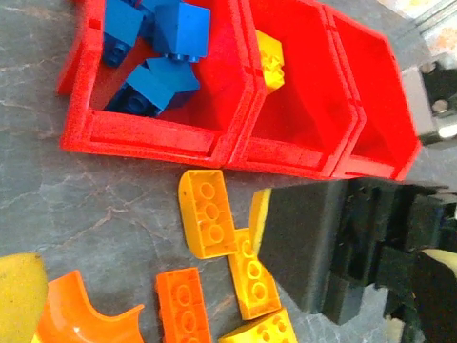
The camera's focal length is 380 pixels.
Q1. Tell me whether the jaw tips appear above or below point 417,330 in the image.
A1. In the image, the jaw tips are above point 417,330.

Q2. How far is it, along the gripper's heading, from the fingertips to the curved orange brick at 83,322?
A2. The curved orange brick at 83,322: 6.4 centimetres.

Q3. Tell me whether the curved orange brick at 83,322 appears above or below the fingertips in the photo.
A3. The curved orange brick at 83,322 appears below the fingertips in the photo.

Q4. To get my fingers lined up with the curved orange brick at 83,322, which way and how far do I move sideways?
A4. Close to 7.6 centimetres to the left.

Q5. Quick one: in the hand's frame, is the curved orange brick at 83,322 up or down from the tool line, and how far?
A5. About 10.6 centimetres down.

